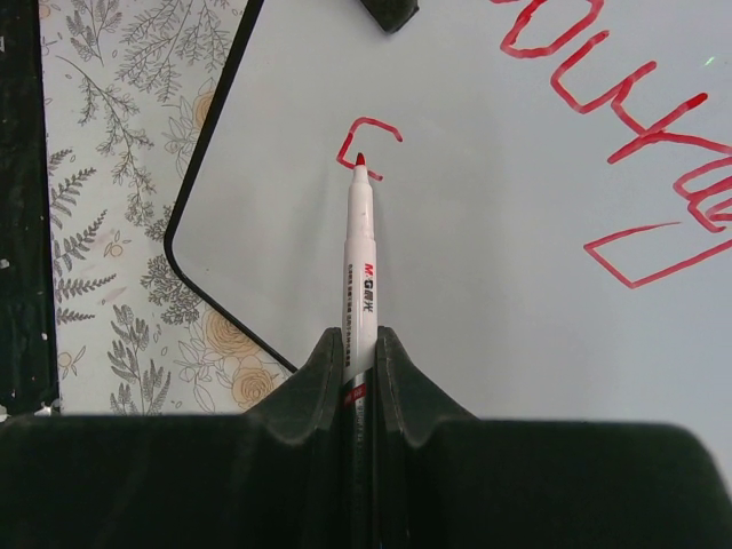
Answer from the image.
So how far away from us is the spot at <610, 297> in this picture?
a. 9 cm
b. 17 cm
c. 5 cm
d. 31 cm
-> b
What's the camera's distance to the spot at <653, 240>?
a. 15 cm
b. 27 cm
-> a
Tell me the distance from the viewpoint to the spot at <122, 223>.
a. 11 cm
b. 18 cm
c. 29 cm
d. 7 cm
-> c
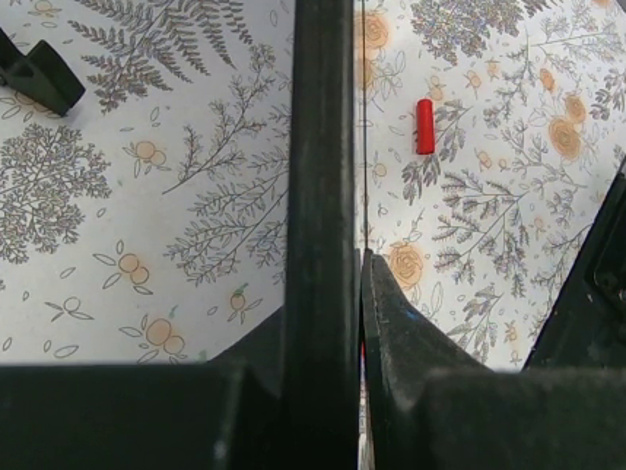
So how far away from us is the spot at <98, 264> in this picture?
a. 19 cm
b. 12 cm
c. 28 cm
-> c
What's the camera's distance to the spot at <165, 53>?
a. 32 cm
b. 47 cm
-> a
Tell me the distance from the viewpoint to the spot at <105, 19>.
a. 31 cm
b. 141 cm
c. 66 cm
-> a
